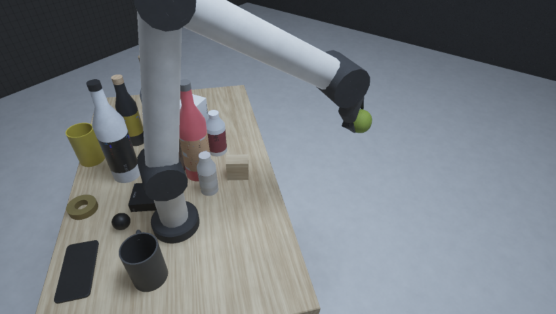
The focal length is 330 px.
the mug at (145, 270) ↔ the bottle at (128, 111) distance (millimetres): 519
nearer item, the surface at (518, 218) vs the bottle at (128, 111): bottle at (128, 111)
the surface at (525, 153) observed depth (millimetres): 2283
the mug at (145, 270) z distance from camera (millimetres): 658
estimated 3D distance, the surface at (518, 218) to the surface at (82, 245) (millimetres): 2103
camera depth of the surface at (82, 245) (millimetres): 779
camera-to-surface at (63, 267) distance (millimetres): 736
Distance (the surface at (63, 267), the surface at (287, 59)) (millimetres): 667
